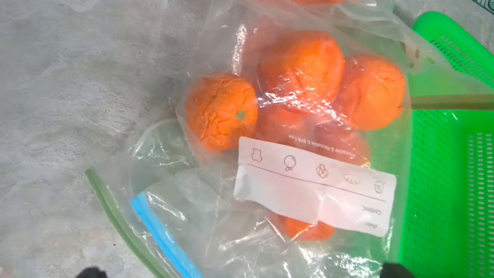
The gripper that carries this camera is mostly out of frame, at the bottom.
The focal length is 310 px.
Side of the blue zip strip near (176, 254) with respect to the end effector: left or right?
Left
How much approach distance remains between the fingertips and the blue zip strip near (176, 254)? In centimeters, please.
10.2 centimeters
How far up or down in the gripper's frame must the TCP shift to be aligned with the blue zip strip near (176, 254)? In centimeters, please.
Down: 12.1 centimeters
